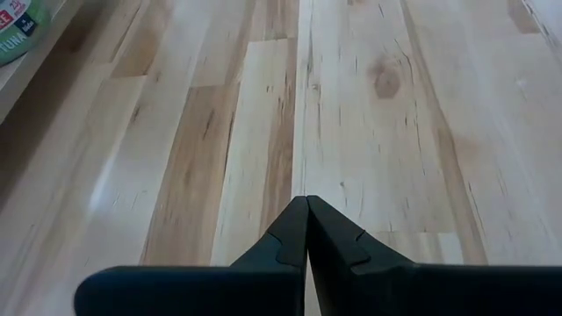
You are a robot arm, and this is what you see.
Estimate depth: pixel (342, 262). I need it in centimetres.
roughly 6.3 centimetres
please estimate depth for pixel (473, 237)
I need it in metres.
roughly 0.144 metres
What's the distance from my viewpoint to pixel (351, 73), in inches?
roughly 8.3 inches
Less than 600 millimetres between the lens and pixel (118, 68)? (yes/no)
yes
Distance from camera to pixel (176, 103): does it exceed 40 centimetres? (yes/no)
no
